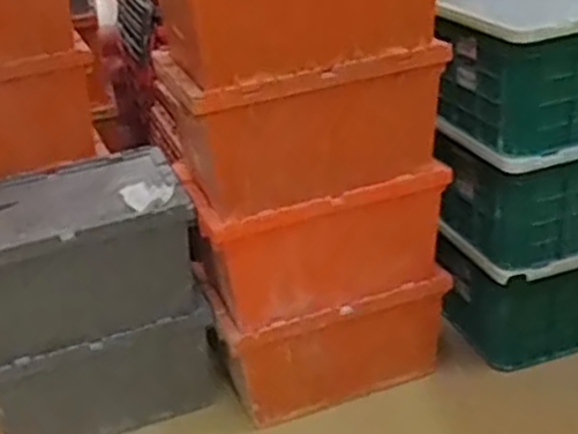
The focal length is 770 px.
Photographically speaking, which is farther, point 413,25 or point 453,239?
point 453,239

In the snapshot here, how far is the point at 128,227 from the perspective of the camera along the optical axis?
185.5 centimetres

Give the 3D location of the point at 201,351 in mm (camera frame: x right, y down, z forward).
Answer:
(-244, 372, 2148)

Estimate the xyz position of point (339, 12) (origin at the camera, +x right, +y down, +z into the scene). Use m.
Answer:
(0.114, -0.461, 1.733)

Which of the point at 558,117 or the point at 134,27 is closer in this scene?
the point at 558,117

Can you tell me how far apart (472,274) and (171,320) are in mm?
920

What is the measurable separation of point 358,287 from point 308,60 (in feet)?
2.056

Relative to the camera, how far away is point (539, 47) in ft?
6.017

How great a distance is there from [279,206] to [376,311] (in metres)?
0.489

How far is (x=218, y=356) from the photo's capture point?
222.4 centimetres

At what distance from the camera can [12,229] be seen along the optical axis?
73.34 inches

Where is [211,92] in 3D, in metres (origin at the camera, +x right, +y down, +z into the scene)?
(-0.164, -0.264, 1.630)

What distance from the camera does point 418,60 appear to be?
1.810 m

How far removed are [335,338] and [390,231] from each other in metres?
0.325

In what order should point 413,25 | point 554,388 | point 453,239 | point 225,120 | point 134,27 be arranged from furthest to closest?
1. point 134,27
2. point 453,239
3. point 554,388
4. point 413,25
5. point 225,120

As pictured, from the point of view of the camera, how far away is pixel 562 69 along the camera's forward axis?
1906 millimetres

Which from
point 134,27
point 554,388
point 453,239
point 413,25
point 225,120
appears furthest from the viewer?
point 134,27

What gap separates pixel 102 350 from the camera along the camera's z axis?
1981mm

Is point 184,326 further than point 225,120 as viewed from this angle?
Yes

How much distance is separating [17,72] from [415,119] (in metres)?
1.025

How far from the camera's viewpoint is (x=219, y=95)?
1636 mm

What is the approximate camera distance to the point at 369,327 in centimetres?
213.9

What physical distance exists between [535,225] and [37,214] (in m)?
1.315
